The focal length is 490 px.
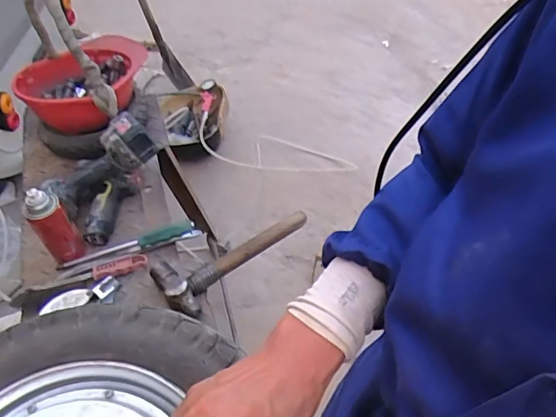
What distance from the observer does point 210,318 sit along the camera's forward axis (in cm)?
81.9

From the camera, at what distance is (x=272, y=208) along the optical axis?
2.062 m

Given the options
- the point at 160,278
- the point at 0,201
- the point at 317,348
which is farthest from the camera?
the point at 0,201

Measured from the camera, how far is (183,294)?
0.819 m

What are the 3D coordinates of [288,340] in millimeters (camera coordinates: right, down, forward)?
(9, 104, 386)

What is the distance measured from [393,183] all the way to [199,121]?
219.0cm

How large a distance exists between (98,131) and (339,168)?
1.251 m

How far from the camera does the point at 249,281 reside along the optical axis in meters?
1.744

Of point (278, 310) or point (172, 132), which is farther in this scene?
point (172, 132)

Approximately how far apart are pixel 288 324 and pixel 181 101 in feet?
7.661

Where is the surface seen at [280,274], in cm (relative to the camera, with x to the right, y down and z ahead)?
(0.8, 24.3, 179.2)

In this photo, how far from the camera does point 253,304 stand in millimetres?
1712

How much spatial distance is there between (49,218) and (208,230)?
916 millimetres

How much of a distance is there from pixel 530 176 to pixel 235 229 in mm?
1722

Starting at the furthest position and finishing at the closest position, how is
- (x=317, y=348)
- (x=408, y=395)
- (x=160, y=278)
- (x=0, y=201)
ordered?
1. (x=0, y=201)
2. (x=160, y=278)
3. (x=317, y=348)
4. (x=408, y=395)

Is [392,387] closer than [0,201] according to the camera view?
Yes

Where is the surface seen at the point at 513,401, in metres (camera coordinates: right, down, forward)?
(0.112, 0.092, 0.231)

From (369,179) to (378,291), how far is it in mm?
1953

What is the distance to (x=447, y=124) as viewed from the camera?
0.398 meters

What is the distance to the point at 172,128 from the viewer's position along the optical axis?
2.294m

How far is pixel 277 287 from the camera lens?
1.771 metres

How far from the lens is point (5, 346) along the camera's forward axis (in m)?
0.453

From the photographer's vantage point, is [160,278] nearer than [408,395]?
No
